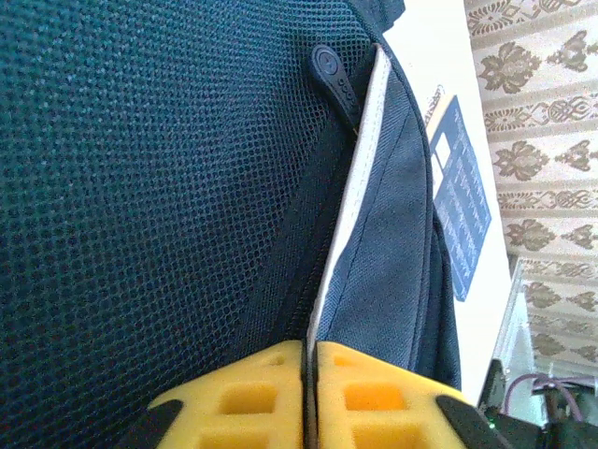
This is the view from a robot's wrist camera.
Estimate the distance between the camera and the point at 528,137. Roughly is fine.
53 cm

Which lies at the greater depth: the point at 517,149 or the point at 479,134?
The point at 517,149

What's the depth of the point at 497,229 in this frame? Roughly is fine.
53 cm

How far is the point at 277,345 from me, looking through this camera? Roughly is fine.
9 cm

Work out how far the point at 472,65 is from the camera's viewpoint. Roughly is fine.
44 cm

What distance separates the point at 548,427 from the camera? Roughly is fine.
43 cm

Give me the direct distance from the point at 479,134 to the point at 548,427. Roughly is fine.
37 cm

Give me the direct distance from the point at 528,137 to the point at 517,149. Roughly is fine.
2 cm

